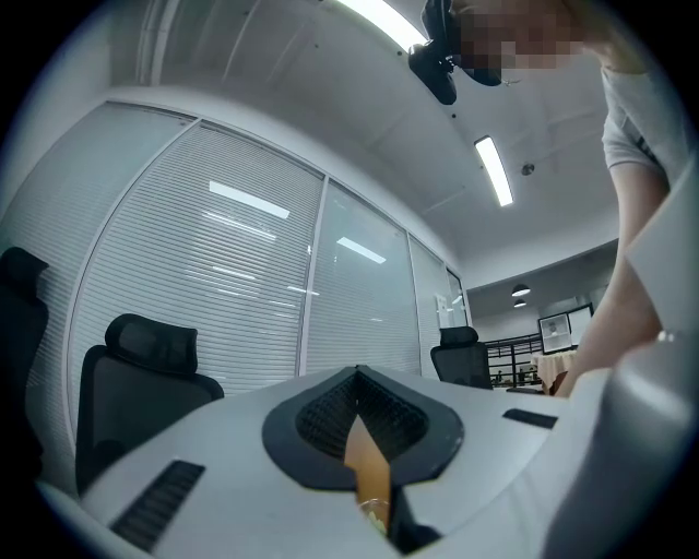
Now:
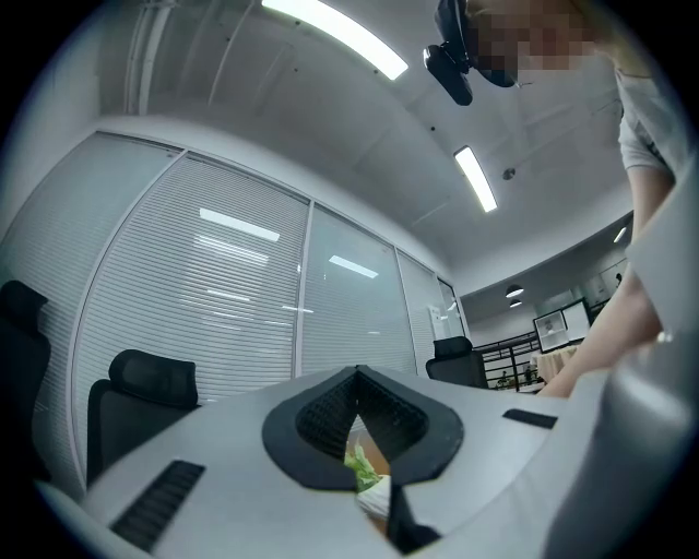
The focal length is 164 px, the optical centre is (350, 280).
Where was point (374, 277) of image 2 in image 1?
[382, 263]
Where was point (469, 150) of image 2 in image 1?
[490, 140]
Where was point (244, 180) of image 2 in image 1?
[255, 154]
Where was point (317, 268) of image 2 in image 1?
[328, 249]
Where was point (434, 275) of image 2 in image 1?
[443, 265]
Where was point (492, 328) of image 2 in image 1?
[495, 325]
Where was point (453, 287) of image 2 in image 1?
[461, 279]
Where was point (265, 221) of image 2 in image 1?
[277, 196]
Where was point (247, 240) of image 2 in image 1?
[256, 215]
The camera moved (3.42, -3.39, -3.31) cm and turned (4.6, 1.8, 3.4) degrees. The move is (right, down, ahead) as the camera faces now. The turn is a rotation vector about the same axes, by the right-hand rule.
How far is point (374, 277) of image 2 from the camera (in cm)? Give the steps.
In image 1: (382, 263)
Lens distortion: small
With the camera's turn undone = (382, 263) rotated by (-4.6, -1.8, -3.4) degrees = (376, 275)
Parallax in x = 376 - 374 = 2 px, too small to triangulate
Depth by eye ≈ 139.9 cm
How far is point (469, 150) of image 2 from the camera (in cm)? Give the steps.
In image 1: (490, 140)
Lens distortion: too large to triangulate
Depth by eye ≈ 116.0 cm
